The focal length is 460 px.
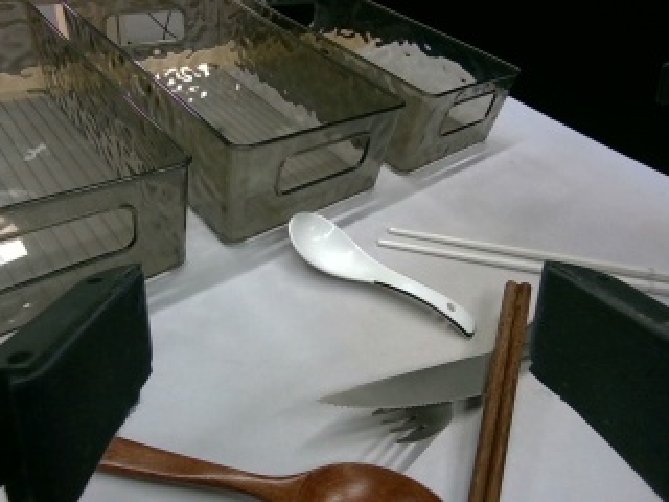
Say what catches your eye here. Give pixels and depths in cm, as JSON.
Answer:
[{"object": "white spoon", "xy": [364, 262], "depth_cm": 30.1}]

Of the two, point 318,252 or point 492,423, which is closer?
point 492,423

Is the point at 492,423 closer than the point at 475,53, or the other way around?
the point at 492,423

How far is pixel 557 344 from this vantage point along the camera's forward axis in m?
0.090

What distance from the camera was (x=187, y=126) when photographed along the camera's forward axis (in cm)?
27.6

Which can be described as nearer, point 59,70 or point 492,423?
point 492,423

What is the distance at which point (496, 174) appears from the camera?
0.449 metres

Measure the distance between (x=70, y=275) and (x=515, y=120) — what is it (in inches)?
20.29

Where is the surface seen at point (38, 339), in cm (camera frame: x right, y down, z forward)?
(-4.1, 1.2, 6.0)

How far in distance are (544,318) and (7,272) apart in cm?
26.8

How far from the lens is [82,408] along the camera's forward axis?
0.065 metres

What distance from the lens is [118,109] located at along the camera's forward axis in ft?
0.905

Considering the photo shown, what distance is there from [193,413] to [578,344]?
0.593 feet

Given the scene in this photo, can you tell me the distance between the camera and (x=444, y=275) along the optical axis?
1.069ft

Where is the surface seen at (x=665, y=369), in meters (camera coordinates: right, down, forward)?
(0.048, 0.017, 0.069)

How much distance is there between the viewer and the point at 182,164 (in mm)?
226

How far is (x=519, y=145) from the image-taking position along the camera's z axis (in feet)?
1.672

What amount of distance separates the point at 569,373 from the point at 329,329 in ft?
0.619
